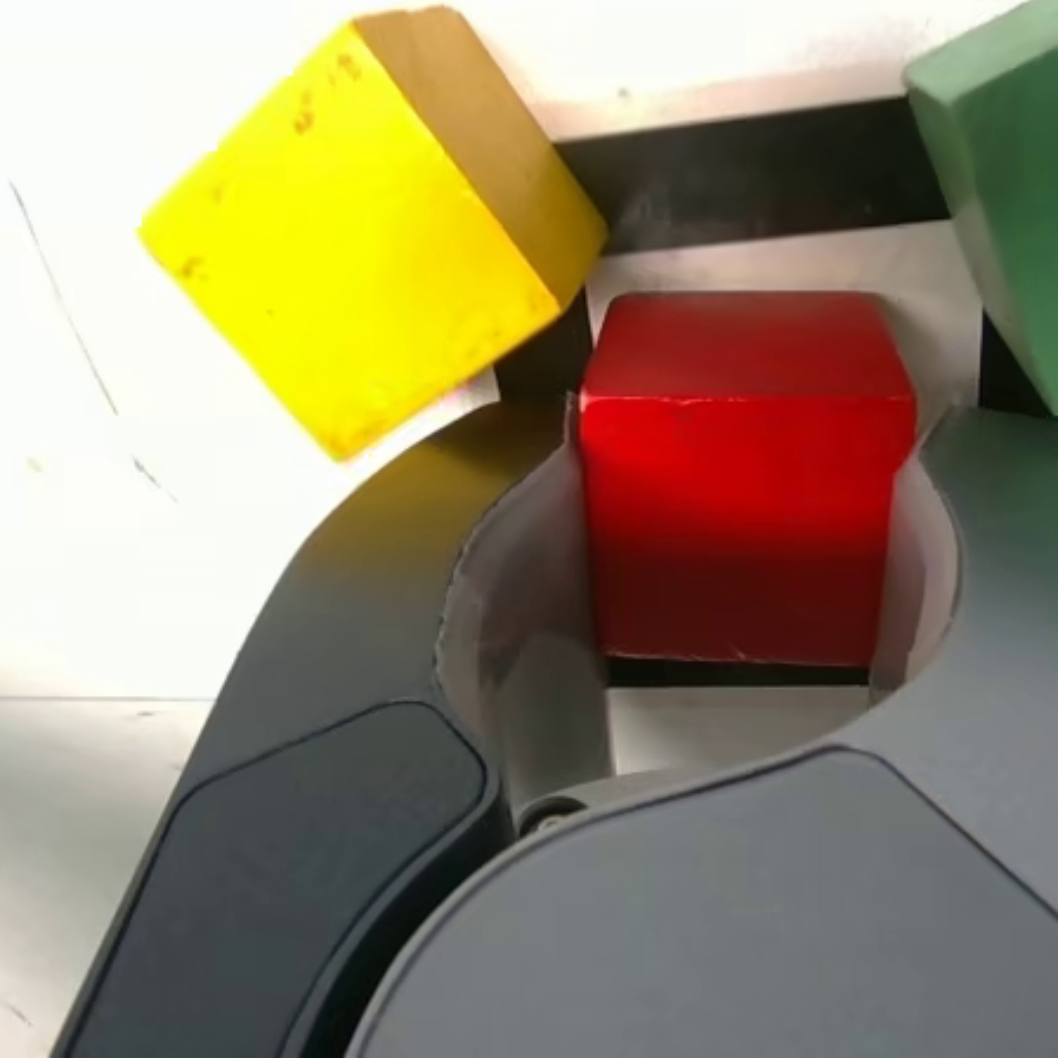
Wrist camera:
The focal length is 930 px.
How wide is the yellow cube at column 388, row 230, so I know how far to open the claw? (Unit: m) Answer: 0.053m
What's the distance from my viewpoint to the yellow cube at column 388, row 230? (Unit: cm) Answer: 10.9cm
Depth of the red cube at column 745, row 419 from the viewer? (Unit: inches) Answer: 4.2in
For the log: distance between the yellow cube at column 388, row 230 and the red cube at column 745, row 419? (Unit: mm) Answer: 47mm
